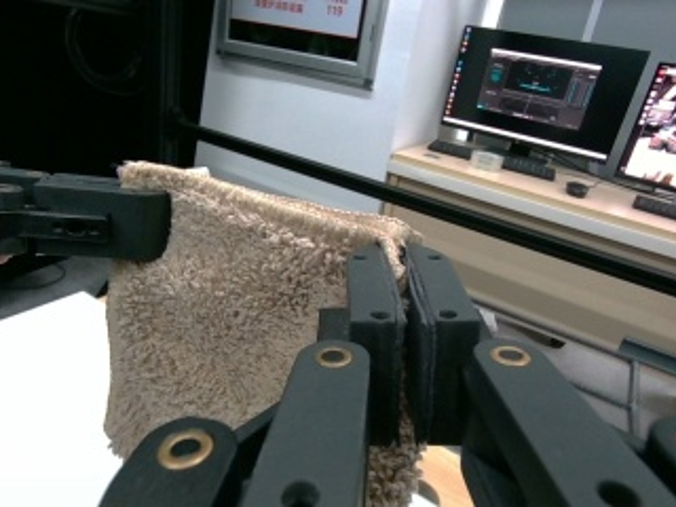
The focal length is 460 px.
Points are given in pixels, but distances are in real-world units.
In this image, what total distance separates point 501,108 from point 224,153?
1053 millimetres

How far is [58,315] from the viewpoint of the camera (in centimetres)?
63.1

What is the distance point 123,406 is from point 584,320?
4.566 feet

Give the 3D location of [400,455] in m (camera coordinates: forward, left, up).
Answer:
(0.091, -0.012, -0.040)

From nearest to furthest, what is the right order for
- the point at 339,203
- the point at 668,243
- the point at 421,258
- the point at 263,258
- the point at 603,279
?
the point at 421,258 < the point at 263,258 < the point at 668,243 < the point at 603,279 < the point at 339,203

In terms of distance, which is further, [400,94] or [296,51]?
[296,51]

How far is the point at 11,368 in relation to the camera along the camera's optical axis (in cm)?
53.1

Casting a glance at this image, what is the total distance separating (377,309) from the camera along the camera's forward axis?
0.257 feet

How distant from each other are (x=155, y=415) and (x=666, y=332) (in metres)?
1.410

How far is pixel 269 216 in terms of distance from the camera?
0.136m

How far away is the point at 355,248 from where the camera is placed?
0.113 m

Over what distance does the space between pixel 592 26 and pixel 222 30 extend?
128.9 centimetres

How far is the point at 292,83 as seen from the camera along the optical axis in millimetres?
1540

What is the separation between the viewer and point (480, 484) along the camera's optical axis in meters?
0.068

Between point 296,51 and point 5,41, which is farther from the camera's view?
point 296,51

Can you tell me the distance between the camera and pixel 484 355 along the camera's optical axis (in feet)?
0.224

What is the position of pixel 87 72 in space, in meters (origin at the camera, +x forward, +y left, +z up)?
(1.364, 0.737, 0.533)

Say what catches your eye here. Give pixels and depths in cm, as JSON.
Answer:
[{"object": "desk", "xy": [579, 218], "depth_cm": 119.5}]
